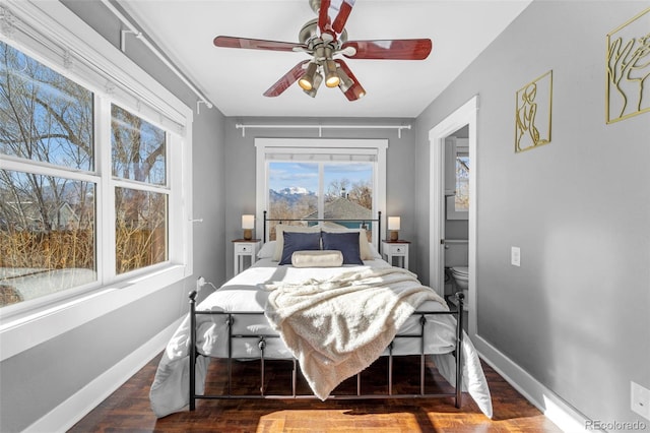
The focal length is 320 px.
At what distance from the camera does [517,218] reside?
2.19m

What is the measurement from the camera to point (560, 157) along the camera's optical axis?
179 cm

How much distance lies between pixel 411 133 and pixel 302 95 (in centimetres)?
172

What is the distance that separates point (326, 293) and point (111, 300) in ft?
4.46

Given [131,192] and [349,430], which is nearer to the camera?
[349,430]

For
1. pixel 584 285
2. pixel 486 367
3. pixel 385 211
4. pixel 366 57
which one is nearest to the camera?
pixel 584 285

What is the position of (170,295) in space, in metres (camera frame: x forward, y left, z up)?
(2.83, 1.38, -0.70)

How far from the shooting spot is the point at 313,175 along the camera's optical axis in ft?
14.7

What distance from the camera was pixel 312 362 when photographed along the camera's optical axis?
1.74 m

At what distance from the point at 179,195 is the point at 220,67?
1266 millimetres

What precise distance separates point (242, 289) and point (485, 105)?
2367 millimetres

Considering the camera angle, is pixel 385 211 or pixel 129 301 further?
pixel 385 211

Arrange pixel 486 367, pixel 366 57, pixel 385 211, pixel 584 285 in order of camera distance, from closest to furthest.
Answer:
1. pixel 584 285
2. pixel 366 57
3. pixel 486 367
4. pixel 385 211

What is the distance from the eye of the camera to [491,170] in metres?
2.51

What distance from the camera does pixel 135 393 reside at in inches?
79.5

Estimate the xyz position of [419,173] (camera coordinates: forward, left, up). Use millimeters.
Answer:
(4230, -1265, 575)

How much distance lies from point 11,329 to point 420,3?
2768 millimetres

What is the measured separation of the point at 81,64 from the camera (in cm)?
176

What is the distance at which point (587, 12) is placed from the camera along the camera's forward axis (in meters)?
1.60

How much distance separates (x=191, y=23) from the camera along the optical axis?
7.41ft

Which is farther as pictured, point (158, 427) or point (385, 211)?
point (385, 211)

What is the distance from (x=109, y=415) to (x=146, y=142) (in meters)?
1.98

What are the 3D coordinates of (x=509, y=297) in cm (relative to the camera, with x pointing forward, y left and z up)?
(226, -131, -57)
